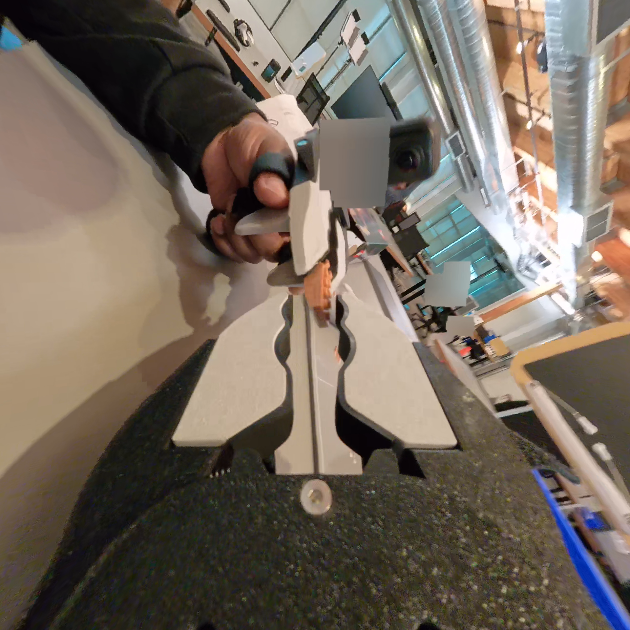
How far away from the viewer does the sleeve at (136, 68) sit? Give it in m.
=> 0.203
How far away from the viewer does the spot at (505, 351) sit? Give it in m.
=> 4.985
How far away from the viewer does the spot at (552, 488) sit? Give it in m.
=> 2.758
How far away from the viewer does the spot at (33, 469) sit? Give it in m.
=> 0.097
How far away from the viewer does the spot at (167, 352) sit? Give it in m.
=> 0.159
